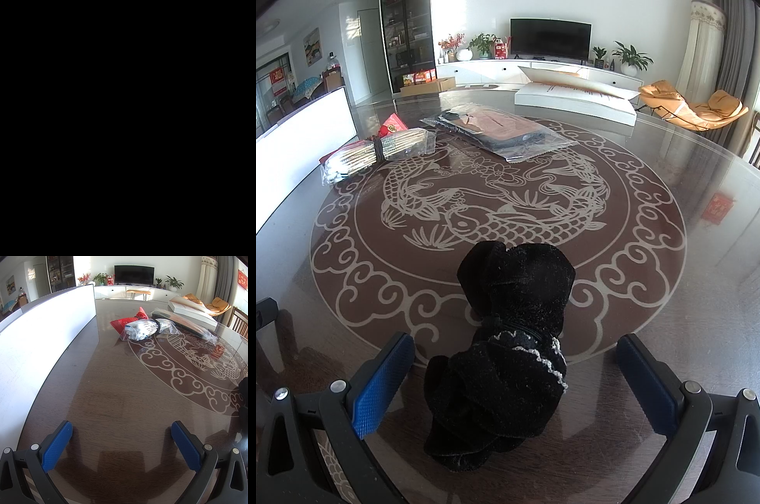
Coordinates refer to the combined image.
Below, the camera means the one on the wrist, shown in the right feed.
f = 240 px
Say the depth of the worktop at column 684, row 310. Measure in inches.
4.7 in

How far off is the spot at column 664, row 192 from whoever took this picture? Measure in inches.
7.7 in

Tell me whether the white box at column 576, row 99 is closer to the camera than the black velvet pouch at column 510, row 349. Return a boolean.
false

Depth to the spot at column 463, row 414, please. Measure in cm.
6.2 cm

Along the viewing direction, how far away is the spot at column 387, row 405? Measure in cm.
7.1 cm

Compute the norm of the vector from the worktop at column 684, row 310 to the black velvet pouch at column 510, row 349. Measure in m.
0.120 m

